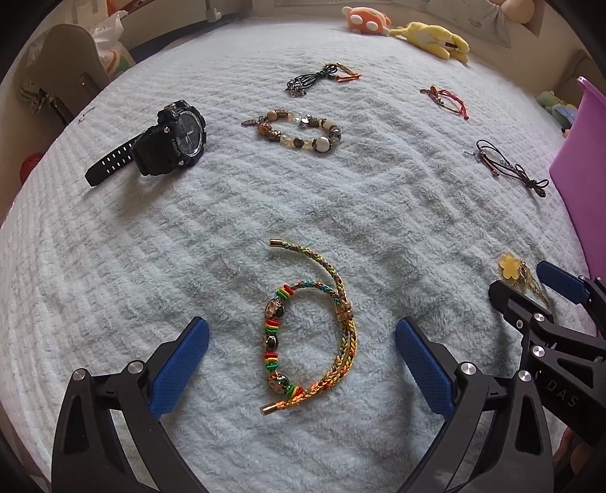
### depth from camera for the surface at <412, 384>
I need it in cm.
8.9cm

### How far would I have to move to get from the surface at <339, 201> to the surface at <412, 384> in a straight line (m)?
0.108m

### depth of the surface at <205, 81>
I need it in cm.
23.7cm

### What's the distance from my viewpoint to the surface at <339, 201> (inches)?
5.3in

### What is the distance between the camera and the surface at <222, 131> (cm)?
17.5cm

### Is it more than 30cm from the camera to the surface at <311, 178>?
No

